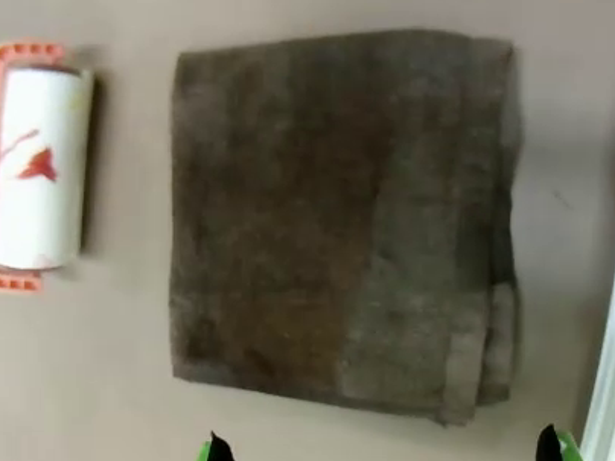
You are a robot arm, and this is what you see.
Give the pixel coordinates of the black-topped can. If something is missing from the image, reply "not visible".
not visible

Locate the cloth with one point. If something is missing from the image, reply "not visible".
335,212

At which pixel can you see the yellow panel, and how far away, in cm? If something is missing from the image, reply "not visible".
not visible

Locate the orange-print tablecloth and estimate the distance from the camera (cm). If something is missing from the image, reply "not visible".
not visible

